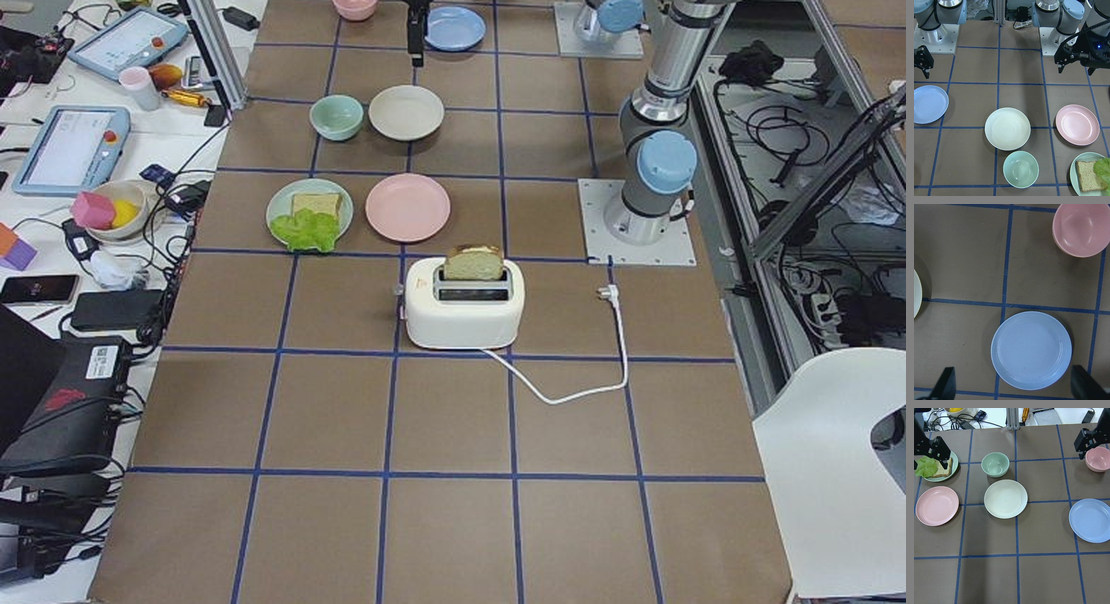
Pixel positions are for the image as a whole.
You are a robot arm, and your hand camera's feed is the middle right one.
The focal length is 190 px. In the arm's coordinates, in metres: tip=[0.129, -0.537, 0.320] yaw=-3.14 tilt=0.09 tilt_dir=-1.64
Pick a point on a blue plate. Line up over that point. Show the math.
Blue plate: at (1031, 350)
Spot straight below the gripper: (1002, 321)
Gap right in the picture ≈ 0.074 m
Gap up in the picture ≈ -0.077 m
Picture right, in the arm's axes = (cos(yaw), sin(yaw)) = (cos(-3.14), sin(-3.14)) = (-1.000, -0.002)
Picture up, in the arm's axes = (-sin(yaw), cos(yaw)) = (0.002, -1.000)
Move = gap right * picture right + gap up * picture up = 0.074 * (-1.000, -0.002) + (-0.077) * (0.002, -1.000) = (-0.074, 0.077) m
Goal = tip + move = (0.129, -0.537) + (-0.074, 0.077) = (0.055, -0.460) m
Length of the move = sqrt((-0.074)^2 + 0.077^2) = 0.107 m
Already lined up (within 0.02 m)? 0.107 >= 0.02, so no
